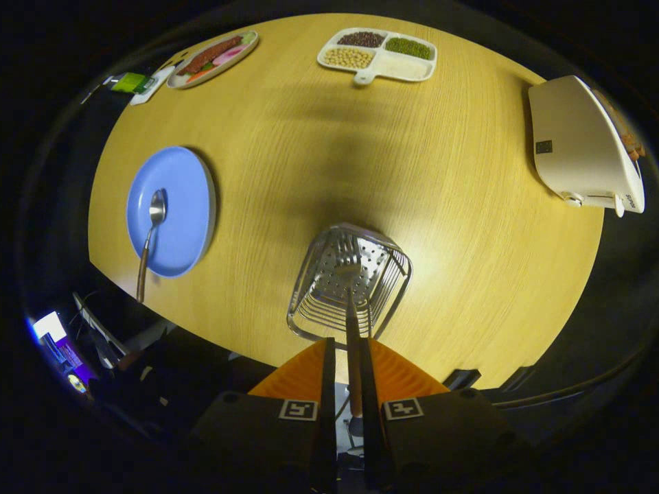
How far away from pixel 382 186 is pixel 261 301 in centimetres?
22.4

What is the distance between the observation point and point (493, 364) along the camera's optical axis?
9.97 inches

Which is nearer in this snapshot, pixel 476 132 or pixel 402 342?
pixel 476 132

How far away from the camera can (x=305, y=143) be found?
239 mm

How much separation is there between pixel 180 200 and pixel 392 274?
0.32 m

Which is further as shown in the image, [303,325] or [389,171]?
[303,325]

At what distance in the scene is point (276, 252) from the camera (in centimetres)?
26.8

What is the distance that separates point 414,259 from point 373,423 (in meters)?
0.21

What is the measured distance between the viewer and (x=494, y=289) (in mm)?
232

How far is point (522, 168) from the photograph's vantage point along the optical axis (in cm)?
19.5

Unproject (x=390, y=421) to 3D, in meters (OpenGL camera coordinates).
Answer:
(0.019, -0.067, -0.051)

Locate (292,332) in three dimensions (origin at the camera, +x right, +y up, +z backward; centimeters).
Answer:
(-5.3, -13.4, -28.8)

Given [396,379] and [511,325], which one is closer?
[396,379]

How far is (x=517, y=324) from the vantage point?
23.4 cm

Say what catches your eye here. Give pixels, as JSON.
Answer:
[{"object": "wire cutlery holder", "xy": [375, 263]}]

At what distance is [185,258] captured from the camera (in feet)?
0.94

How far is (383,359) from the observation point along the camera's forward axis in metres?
0.11

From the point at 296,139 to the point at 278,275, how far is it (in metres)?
0.19
